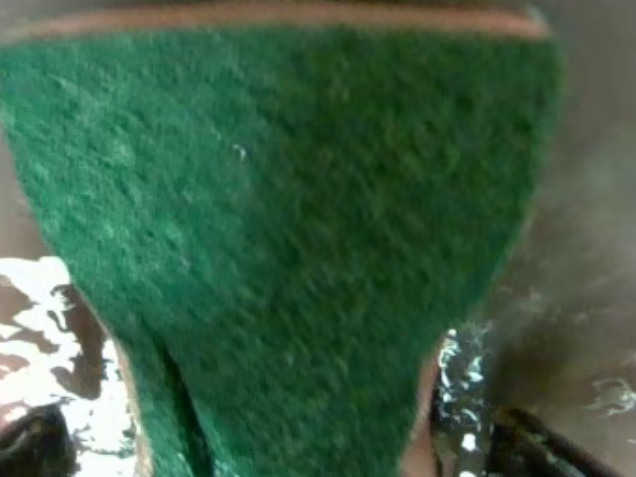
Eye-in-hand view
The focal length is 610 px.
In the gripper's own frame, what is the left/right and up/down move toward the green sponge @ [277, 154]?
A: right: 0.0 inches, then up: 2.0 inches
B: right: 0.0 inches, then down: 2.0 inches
A
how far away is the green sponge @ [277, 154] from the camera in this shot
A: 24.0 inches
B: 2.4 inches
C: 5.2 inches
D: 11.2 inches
B
